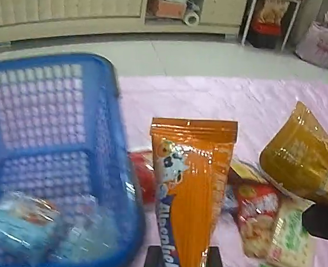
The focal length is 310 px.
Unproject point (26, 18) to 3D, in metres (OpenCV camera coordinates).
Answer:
(-0.711, -0.612, 1.429)

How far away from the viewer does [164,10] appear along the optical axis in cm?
161.8

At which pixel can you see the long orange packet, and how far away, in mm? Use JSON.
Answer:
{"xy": [191, 218], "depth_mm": 106}

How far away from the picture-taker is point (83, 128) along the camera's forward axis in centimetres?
39.4

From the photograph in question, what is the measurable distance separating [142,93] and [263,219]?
286 mm

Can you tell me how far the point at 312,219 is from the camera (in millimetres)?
147

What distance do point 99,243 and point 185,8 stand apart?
1.636 meters

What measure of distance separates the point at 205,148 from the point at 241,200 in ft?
0.811

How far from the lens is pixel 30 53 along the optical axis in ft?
4.763

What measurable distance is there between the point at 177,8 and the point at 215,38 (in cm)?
32.2

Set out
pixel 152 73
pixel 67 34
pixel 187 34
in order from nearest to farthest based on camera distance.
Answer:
pixel 152 73
pixel 67 34
pixel 187 34

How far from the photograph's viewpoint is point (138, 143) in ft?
1.397

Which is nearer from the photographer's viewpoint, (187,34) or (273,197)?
(273,197)

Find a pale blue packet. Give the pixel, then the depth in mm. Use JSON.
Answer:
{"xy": [24, 223], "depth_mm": 268}

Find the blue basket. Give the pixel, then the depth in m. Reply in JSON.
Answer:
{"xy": [24, 182], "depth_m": 0.354}

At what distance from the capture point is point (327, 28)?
1.666m

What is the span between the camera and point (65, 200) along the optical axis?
13.44 inches

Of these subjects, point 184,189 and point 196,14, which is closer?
point 184,189

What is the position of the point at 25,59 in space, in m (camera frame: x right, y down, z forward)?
(-0.157, -0.087, 0.324)

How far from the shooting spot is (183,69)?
4.842 ft
